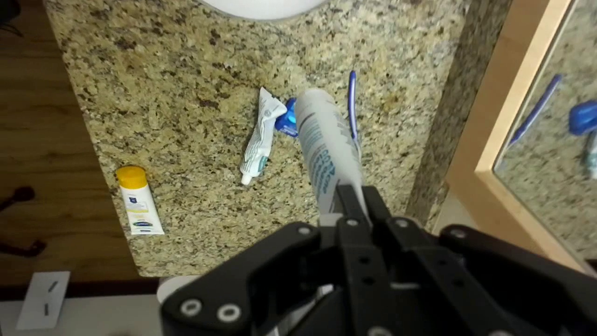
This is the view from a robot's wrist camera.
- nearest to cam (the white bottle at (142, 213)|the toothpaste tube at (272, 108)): the toothpaste tube
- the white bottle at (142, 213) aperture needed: 4.6 cm
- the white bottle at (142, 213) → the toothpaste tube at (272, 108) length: 30.6 cm
